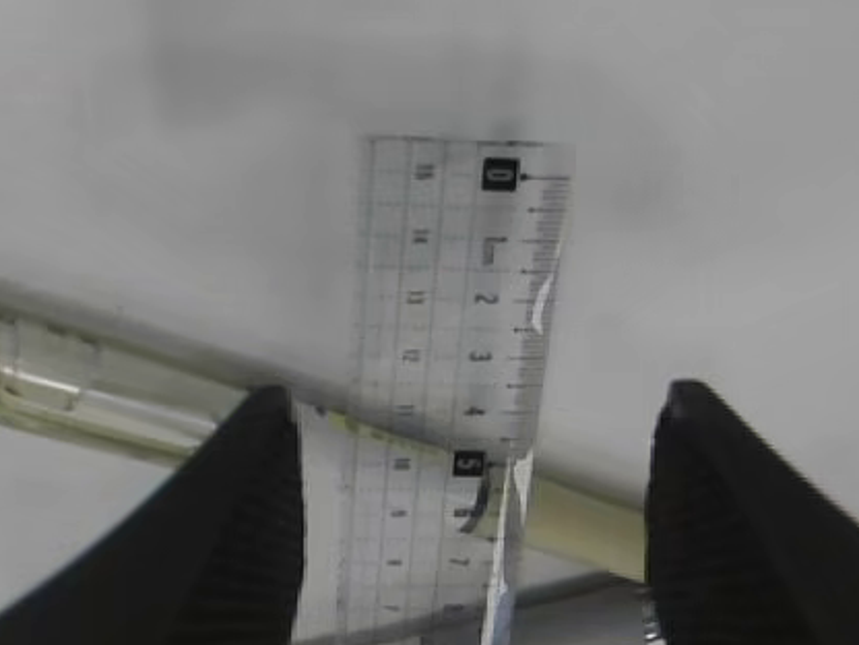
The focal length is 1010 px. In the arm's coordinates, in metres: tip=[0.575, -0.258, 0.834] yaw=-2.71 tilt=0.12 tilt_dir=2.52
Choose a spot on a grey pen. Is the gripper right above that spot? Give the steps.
Grey pen: pixel (570, 623)
Where the gripper would land: (453, 257)
Offset right in the image ~ 0.021 m
Offset up in the image ~ -0.077 m
Image right, in the arm's axes = (cos(yaw), sin(yaw)) = (cos(-2.71), sin(-2.71)) = (-0.908, -0.418)
Image up, in the arm's axes = (-sin(yaw), cos(yaw)) = (0.418, -0.908)
Move = offset right * image right + offset up * image up = 0.021 * (-0.908, -0.418) + (-0.077) * (0.418, -0.908) = (-0.051, 0.061) m
New position = tip + move = (0.575, -0.258) + (-0.051, 0.061) = (0.524, -0.197) m
Distance to move = sqrt((-0.051)**2 + 0.061**2) = 0.080 m
Lined up (within 0.02 m)? 0.080 >= 0.02, so no
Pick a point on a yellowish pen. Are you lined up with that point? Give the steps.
Yellowish pen: pixel (85, 373)
Where the gripper would land: (453, 257)
Offset right in the image ~ -0.055 m
Offset up in the image ~ -0.017 m
Image right, in the arm's axes = (cos(yaw), sin(yaw)) = (cos(-2.71), sin(-2.71)) = (-0.908, -0.418)
Image up, in the arm's axes = (-sin(yaw), cos(yaw)) = (0.418, -0.908)
Move = offset right * image right + offset up * image up = -0.055 * (-0.908, -0.418) + (-0.017) * (0.418, -0.908) = (0.043, 0.038) m
New position = tip + move = (0.575, -0.258) + (0.043, 0.038) = (0.618, -0.220) m
Distance to move = sqrt(0.043**2 + 0.038**2) = 0.057 m
Lined up (within 0.02 m)? 0.057 >= 0.02, so no
